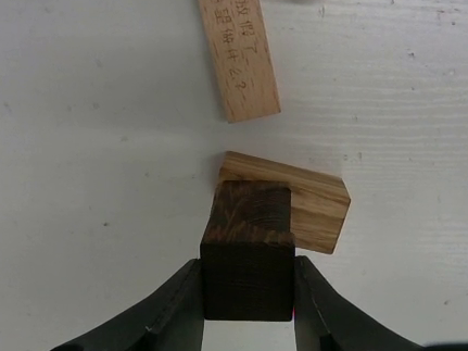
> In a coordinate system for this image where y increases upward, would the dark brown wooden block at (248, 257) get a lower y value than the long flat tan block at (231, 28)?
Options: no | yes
yes
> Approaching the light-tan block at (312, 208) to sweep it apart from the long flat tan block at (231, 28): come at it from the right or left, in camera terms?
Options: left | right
left
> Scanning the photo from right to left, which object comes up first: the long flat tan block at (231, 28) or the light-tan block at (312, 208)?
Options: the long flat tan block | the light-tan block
the light-tan block
